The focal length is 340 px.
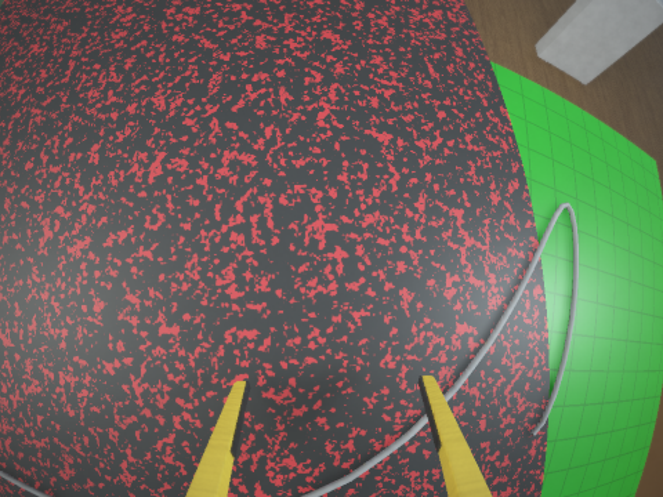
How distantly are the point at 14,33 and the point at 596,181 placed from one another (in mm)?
439

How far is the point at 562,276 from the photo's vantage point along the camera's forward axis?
167 mm

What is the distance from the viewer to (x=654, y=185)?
8.13 inches

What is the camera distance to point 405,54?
0.18m

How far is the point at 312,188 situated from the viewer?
0.15m

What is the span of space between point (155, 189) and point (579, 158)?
258 mm

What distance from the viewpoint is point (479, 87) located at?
182 millimetres

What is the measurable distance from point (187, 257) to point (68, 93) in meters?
0.13

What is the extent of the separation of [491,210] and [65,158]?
22.3 cm

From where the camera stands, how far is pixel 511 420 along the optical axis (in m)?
0.15

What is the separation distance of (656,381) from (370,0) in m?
0.35

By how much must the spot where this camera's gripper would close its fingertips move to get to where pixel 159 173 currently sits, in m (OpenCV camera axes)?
(-0.080, -0.084, 0.022)

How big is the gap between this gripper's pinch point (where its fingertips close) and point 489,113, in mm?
170

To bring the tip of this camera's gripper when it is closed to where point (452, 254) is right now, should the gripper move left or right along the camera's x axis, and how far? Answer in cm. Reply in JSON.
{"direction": "right", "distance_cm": 5.6}

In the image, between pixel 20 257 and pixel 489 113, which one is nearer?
pixel 20 257

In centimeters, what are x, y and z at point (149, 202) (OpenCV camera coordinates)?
(-8.1, -2.1, 13.9)

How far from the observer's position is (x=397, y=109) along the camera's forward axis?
0.17 meters

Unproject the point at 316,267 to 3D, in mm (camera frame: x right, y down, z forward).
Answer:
(-6, 8, 145)

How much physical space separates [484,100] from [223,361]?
199mm

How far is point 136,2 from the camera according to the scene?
0.520 feet

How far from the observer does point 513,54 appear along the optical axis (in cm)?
135.9

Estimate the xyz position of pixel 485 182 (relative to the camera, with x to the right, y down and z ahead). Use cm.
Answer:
(8.2, -3.5, 16.8)

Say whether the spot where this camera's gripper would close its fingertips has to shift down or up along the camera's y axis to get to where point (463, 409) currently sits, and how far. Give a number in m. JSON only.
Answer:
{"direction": "down", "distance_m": 0.027}
